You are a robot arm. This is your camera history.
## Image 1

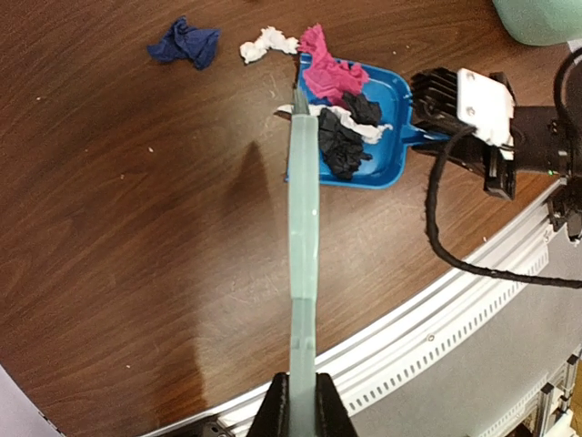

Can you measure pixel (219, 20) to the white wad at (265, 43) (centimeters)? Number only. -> 5.6
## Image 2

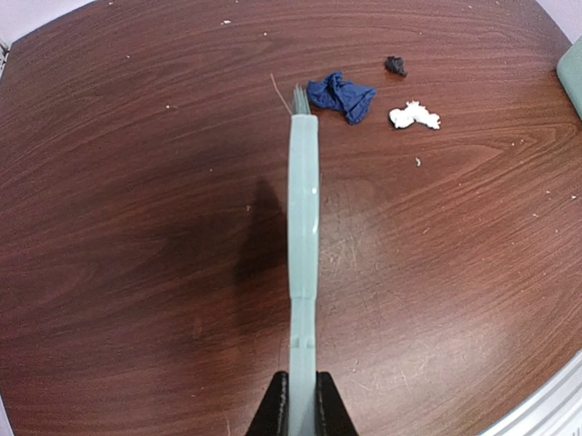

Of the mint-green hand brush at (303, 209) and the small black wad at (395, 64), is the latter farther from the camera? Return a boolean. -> true
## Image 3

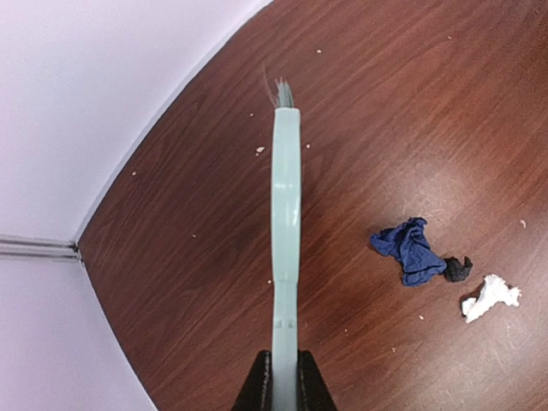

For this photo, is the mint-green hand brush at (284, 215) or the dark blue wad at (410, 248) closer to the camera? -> mint-green hand brush
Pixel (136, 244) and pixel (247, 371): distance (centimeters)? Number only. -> 23.1
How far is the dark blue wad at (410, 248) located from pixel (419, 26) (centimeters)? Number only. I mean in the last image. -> 25.1
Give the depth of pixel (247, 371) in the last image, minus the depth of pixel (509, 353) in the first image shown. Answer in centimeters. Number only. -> -15.0
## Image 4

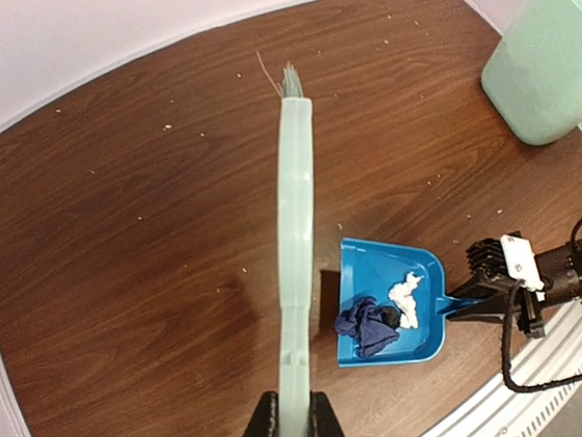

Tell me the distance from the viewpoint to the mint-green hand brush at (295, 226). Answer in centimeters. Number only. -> 9.6
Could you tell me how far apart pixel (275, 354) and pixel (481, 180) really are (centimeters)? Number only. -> 38.9
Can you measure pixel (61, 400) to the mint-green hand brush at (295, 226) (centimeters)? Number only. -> 43.3
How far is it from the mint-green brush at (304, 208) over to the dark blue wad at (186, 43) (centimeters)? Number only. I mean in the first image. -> 24.4
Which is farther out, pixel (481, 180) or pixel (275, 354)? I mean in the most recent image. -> pixel (481, 180)
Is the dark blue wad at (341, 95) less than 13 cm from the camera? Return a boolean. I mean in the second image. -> false
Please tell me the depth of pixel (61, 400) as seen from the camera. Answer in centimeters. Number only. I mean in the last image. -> 33.0
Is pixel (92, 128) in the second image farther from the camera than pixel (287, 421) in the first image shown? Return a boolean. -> true
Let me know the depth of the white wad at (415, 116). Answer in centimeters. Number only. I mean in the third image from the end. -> 29.2
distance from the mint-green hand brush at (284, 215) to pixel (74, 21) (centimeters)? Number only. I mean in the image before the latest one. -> 35.7
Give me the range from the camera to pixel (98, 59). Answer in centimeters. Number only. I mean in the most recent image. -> 50.2
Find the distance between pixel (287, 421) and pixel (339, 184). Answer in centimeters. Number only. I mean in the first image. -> 24.4
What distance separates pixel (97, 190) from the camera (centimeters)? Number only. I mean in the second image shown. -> 24.8
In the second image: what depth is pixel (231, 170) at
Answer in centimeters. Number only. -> 26.3
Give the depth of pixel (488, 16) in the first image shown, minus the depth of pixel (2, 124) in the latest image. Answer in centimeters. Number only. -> -14.9
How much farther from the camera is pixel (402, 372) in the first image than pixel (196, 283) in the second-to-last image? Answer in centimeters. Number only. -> 5.4
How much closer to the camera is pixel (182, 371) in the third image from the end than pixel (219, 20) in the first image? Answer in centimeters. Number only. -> 3.7
